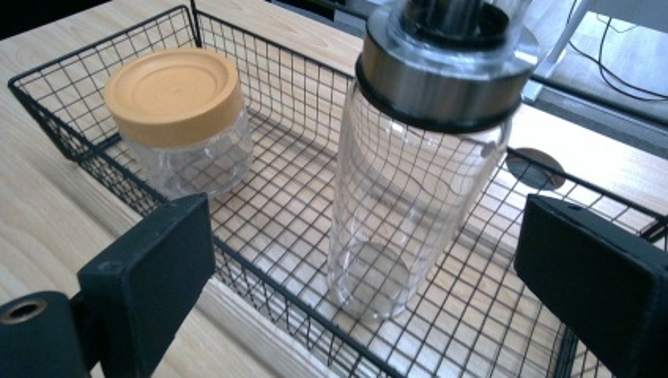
Along the viewing direction, how far away is the spot at column 459, row 251? Tell me briefly.
0.243 metres, roughly.
whats closer to the camera the spot at column 22, row 230 or the spot at column 342, row 348
Tell me briefly.
That's the spot at column 342, row 348.
What is the distance between the camera and the spot at column 79, row 260? Tell me briefly.
Approximately 0.228 metres.
Of the spot at column 649, row 51 and the spot at column 608, row 200, which one is farther from the camera? Tell me briefly.
My answer is the spot at column 649, row 51.
